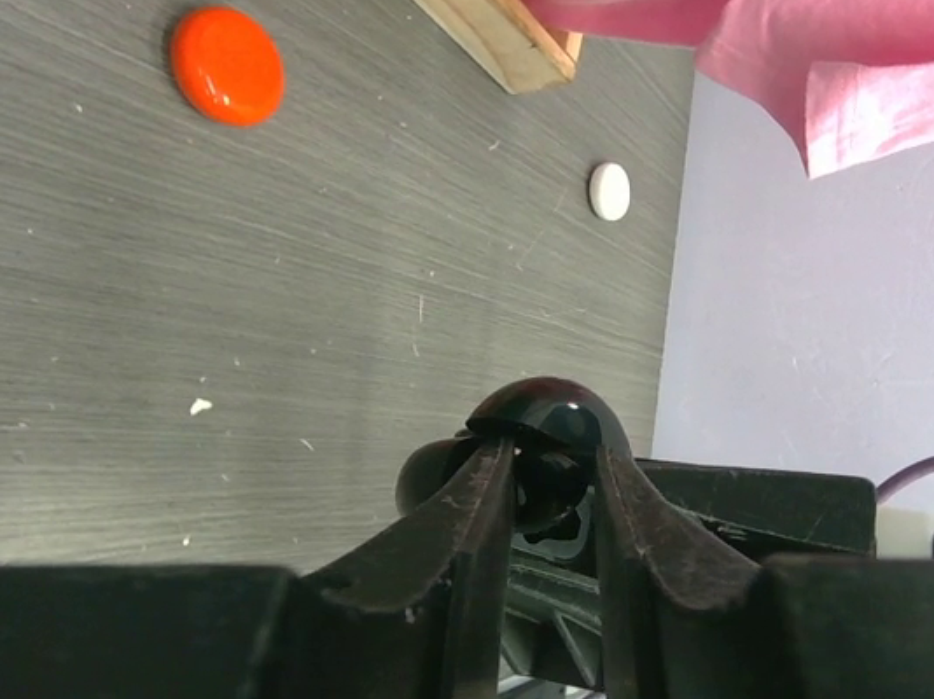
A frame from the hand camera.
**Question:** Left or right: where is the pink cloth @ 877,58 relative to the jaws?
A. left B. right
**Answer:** B

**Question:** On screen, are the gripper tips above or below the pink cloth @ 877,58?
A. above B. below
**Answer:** B

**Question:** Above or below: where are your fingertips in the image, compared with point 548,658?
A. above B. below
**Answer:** A

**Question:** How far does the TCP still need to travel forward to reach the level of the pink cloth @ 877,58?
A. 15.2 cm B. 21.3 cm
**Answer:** B

